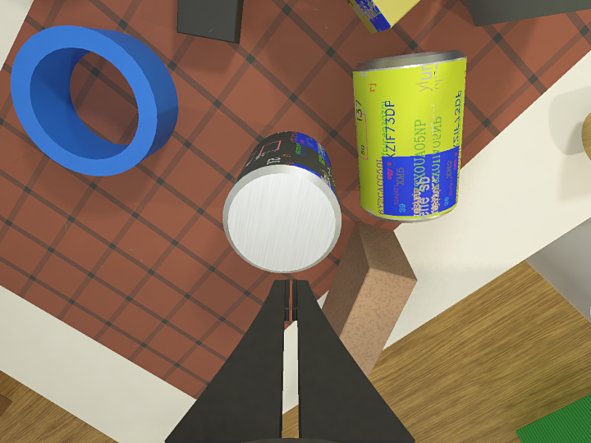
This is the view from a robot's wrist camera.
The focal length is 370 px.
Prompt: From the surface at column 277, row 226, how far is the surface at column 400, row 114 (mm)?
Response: About 106 millimetres

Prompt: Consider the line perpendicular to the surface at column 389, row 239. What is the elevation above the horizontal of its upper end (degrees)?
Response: About 0 deg

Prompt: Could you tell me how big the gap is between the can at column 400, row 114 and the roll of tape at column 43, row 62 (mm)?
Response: About 139 millimetres

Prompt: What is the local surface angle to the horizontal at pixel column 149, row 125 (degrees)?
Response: About 0 deg

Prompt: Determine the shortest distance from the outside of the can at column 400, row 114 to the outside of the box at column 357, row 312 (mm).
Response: About 26 millimetres

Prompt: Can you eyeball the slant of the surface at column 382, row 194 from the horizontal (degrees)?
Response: About 42 deg

